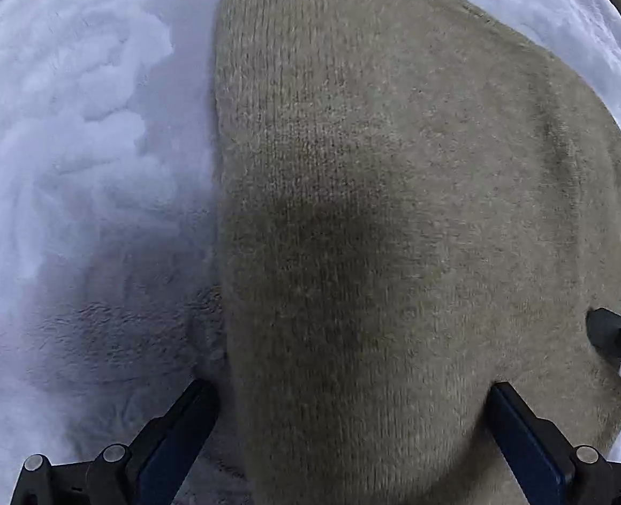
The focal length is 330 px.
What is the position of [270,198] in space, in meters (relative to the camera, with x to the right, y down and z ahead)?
(-0.013, -0.017, 0.101)

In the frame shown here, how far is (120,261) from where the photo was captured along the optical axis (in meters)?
0.106

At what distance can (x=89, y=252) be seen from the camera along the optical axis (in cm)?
10.2

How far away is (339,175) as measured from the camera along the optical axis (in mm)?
100

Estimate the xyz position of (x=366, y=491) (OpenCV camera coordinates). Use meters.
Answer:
(0.018, 0.082, 0.091)

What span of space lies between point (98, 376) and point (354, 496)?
0.105m

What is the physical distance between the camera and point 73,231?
10.0cm

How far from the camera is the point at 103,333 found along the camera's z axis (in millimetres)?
103

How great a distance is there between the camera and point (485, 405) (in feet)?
0.359

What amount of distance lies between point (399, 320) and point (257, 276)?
46 millimetres

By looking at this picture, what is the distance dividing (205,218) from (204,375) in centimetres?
5.7

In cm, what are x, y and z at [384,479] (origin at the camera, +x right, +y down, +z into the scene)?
(2.4, 7.8, 9.2)

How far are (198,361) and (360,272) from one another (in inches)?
2.65

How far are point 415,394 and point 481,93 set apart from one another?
14.2 cm

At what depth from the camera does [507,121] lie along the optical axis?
139 millimetres

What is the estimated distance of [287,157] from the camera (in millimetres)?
101

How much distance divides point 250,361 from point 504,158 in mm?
142

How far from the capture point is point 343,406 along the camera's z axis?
9.3cm
